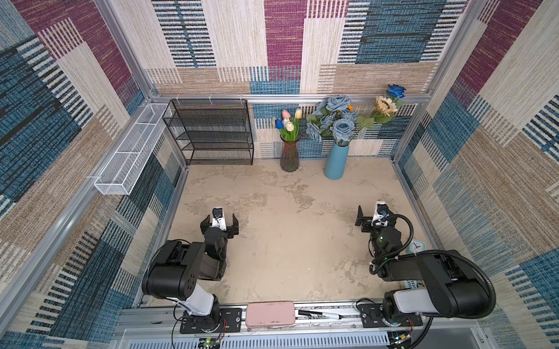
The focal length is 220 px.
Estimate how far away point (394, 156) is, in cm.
126.9
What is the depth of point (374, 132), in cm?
116.3
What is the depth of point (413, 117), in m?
1.07
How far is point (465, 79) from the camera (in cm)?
80.5
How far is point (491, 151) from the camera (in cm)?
70.3
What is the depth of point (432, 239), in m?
0.99
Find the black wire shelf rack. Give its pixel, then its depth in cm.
(219, 131), 113.1 cm
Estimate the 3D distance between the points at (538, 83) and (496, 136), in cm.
16.3
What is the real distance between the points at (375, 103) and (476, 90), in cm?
32.0
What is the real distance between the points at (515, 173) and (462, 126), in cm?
25.7
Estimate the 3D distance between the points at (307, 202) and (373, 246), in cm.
37.7
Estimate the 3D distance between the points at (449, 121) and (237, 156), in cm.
99.6
